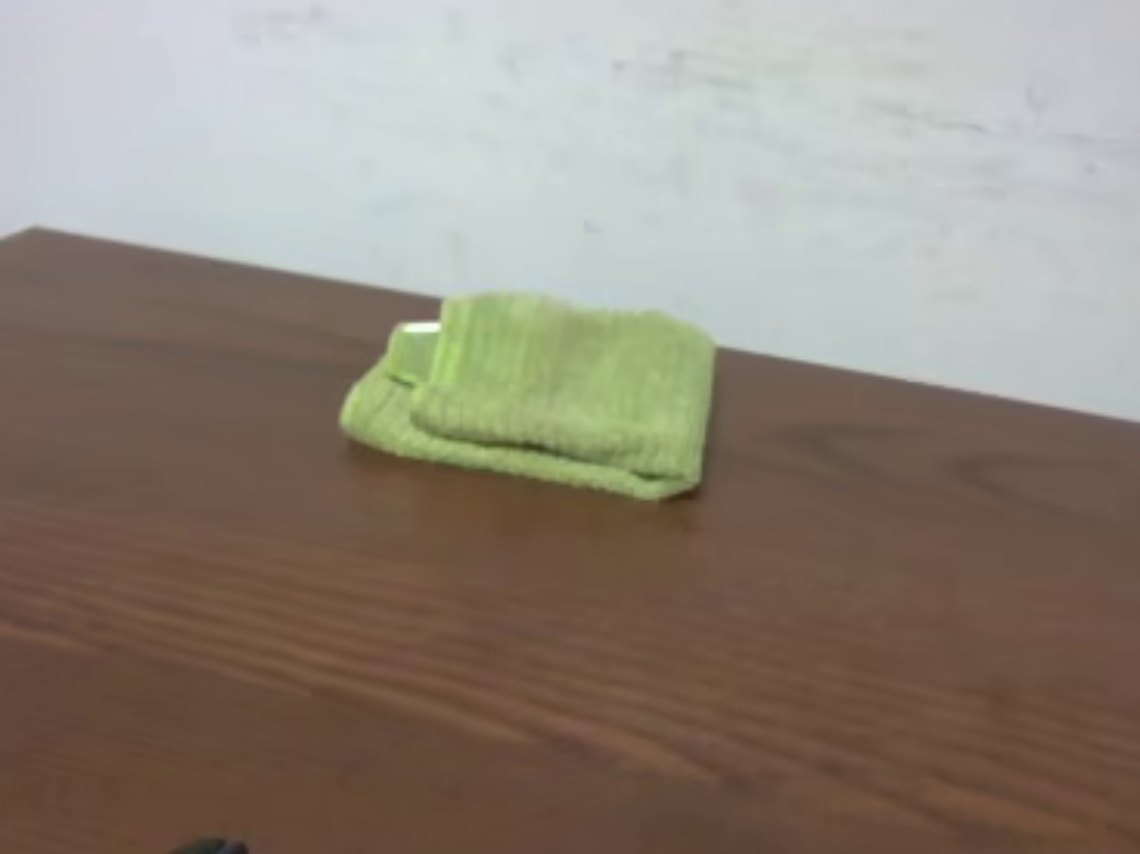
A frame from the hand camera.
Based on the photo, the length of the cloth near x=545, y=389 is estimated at 16.0 centimeters.
